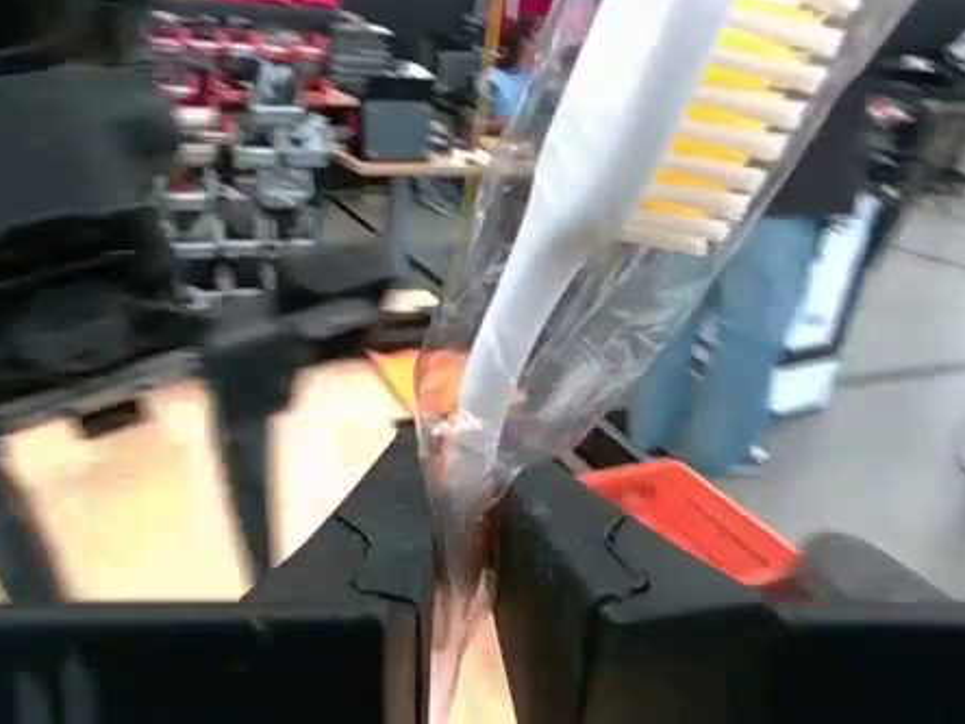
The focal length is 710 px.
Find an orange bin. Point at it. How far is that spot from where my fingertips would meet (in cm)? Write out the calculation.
Where the fingertips would meet: at (449, 454), depth: about 10.9 cm
Orange bin: at (661, 492), depth: about 48.6 cm
Forward = object depth - fingertip depth = 48.6 - 10.9 = 37.7 cm
Right of the fingertips: about 18.4 cm
Down from the fingertips: about 9.1 cm
Total distance = sqrt(forward^2 + right^2 + down^2) = sqrt(37.7^2 + 18.4^2 + 9.1^2) = 42.9 cm
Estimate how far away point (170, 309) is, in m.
0.189
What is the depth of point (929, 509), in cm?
196.6
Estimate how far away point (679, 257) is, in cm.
7.7
